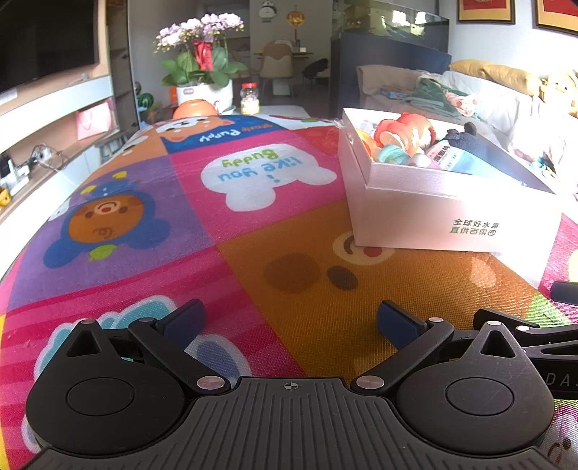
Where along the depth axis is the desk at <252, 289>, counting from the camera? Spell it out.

Seven inches

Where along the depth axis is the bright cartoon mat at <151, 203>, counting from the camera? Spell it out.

Ten inches

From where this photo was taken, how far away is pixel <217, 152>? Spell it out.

Thirteen inches

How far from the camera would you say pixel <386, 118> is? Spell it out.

Twelve inches

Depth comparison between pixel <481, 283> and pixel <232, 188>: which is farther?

Pixel <232, 188>

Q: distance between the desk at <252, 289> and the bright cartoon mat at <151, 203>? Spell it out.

Six inches

